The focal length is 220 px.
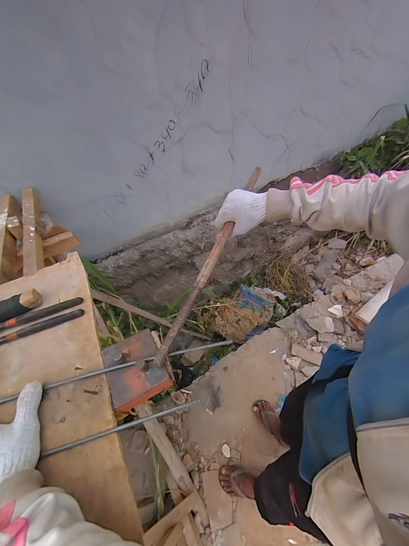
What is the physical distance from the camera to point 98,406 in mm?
343

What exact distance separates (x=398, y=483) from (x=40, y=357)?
48.6cm

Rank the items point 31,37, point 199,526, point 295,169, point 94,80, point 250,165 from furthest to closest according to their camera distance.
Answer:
point 295,169 → point 250,165 → point 199,526 → point 94,80 → point 31,37

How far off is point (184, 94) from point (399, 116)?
6.345ft

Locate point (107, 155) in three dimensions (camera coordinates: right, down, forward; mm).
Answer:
(-397, -482, 912)

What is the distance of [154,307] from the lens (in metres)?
1.652

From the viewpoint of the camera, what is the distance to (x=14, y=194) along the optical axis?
0.845 metres

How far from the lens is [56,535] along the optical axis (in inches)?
7.87

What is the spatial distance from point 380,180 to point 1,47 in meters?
0.985

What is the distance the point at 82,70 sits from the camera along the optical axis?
0.702 metres

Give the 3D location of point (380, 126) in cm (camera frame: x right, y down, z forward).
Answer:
(139.7, -116.5, 176.7)

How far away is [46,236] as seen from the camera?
751 millimetres

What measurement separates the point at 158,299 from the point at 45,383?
1279mm

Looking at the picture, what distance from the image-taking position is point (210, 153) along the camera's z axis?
45.85 inches

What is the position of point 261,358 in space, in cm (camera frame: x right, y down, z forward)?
(34.1, 50.8, 132.4)

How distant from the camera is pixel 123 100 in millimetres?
800

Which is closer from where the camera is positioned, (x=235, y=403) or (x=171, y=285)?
(x=235, y=403)

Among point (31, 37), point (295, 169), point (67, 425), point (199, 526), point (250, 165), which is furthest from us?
point (295, 169)

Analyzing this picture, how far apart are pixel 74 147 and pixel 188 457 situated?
143.1 centimetres

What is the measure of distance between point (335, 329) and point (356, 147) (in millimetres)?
1483

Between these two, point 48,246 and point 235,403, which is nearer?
point 48,246

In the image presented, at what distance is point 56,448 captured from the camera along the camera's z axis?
312 mm

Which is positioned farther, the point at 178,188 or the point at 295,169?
the point at 295,169
